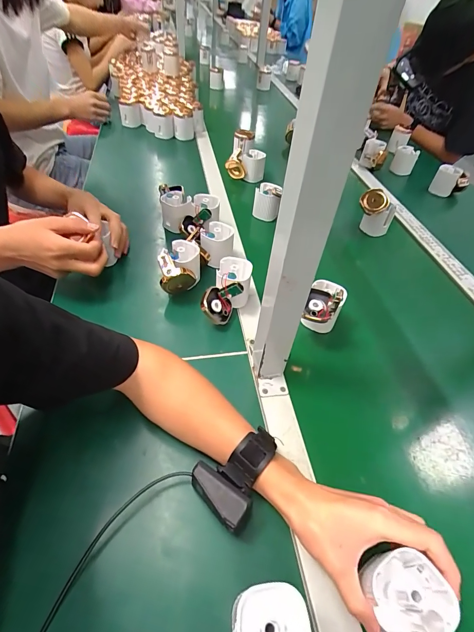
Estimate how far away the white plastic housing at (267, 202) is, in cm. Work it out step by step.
Edge pixels: (270, 183), (262, 221)
Real size ≈ 8.8 cm
Size in the image = √((270 − 262)² + (221 − 183)²) = 39 px
Focal length ≈ 330 px
Distance = focal length × real size / size in the image = 330 × 8.8 / 39 = 74.5 cm
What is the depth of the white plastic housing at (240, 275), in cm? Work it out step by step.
Edge pixels: (234, 256), (234, 308)
Real size ≈ 8.4 cm
Size in the image = 308 − 256 = 52 px
Distance = focal length × real size / size in the image = 330 × 8.4 / 52 = 53.3 cm
